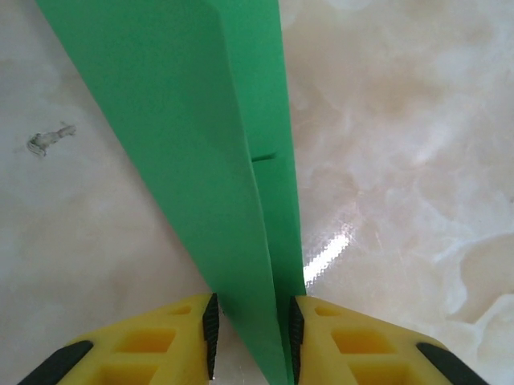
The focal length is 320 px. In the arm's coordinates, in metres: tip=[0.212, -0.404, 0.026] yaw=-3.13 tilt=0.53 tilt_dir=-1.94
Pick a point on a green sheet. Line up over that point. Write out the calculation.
Green sheet: at (185, 76)
Where the gripper would land: (250, 304)
Gap right in the picture: about -0.021 m
Gap up in the picture: about 0.068 m
Picture right, in the arm's axes = (cos(yaw), sin(yaw)) = (cos(-3.13), sin(-3.13)) = (-1.000, -0.012)
Picture up, in the arm's axes = (-sin(yaw), cos(yaw)) = (0.012, -1.000)
Move = gap right * picture right + gap up * picture up = -0.021 * (-1.000, -0.012) + 0.068 * (0.012, -1.000) = (0.022, -0.068) m
New position = tip + move = (0.212, -0.404) + (0.022, -0.068) = (0.234, -0.472) m
Length of the move = sqrt(0.022^2 + (-0.068)^2) = 0.071 m
Lined up already (within 0.02 m)? 0.071 >= 0.02, so no
